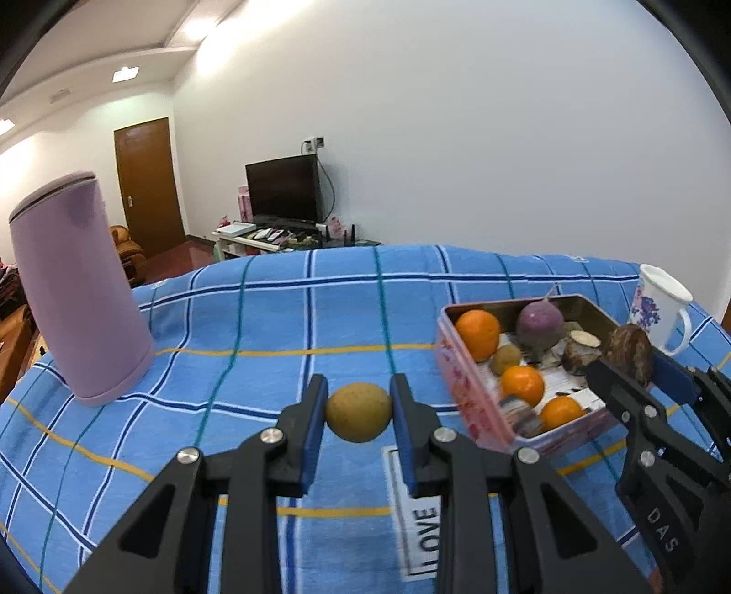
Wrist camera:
> How far from the camera would you say the surface at (226, 397) is (inches)?
8.4 inches
> Judging by depth only, is the surface at (515, 374) nearer to the viewer than the surface at (340, 124)? Write 1 for yes and 0 for no.
1
> What distance separates the surface at (196, 151) from the camera (inches)?
101.7 inches
> What depth does the camera see the surface at (558, 172) at (inches)?
32.9 inches
> At what distance from the camera does the surface at (360, 551) appear (inches)?
4.4 inches
> Distance of the surface at (533, 453) from the lens (inches)?
2.5 inches
